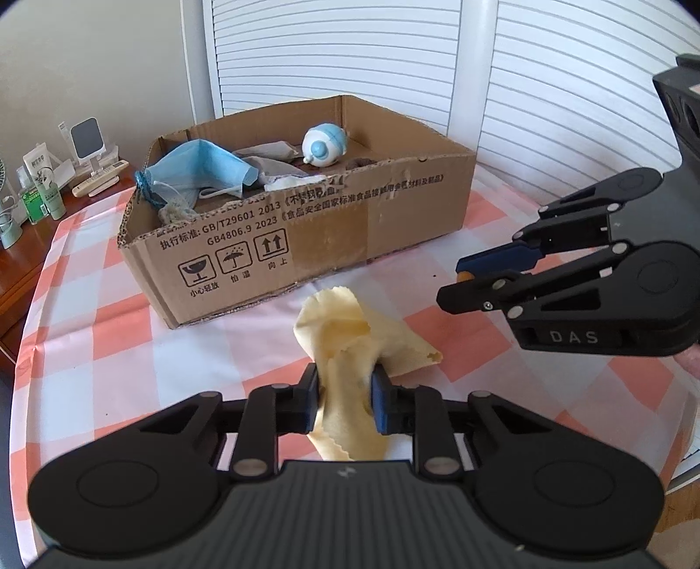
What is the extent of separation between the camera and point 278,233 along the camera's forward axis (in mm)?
193

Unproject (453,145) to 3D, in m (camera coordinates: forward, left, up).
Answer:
(0.237, -0.087, 0.122)

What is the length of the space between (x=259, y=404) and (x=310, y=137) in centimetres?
29.6

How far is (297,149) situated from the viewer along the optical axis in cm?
38.4

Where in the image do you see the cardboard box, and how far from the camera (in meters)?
[306,228], 0.200 meters

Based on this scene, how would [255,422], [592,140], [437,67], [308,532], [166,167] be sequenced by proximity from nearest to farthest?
[308,532]
[255,422]
[166,167]
[592,140]
[437,67]

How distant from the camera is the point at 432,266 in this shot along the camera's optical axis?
0.252 metres

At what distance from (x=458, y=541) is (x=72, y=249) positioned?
42.2 centimetres

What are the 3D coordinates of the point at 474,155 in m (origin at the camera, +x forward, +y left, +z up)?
(0.218, -0.096, 0.105)

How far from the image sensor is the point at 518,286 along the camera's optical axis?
0.433ft

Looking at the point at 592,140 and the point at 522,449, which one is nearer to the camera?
the point at 522,449

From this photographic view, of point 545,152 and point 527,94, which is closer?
point 527,94

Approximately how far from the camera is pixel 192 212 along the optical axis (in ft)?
0.775

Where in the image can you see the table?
(109, 350)

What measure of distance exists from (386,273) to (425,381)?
0.304 feet

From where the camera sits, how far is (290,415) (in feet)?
0.329

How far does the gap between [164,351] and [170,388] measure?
1.17 inches

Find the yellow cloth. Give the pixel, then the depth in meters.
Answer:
(350, 345), 0.149 meters

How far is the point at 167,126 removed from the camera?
0.776 metres

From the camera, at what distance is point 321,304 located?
17.1cm
